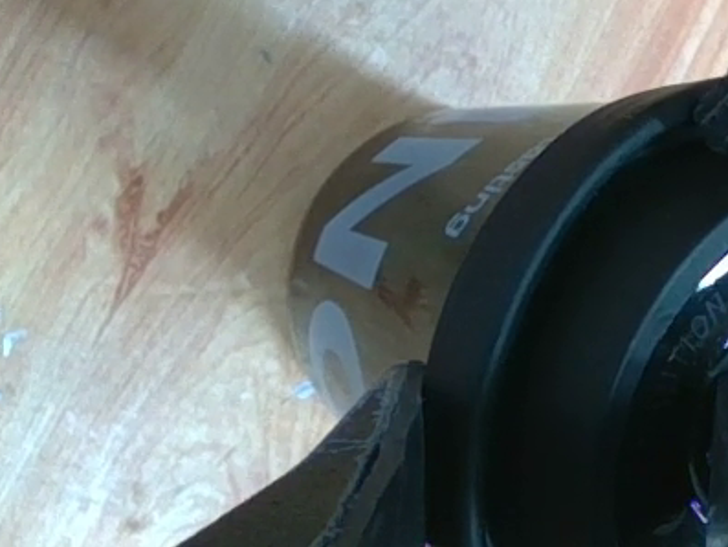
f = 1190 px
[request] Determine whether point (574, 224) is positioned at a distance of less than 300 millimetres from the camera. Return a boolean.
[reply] True
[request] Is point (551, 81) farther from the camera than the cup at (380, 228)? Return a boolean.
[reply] True
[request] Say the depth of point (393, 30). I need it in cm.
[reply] 22.6 centimetres.
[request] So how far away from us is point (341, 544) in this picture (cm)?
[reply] 9.1 centimetres.
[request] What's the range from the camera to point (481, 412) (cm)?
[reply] 13.5 centimetres.
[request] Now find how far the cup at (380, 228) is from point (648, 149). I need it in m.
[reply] 0.057 metres.
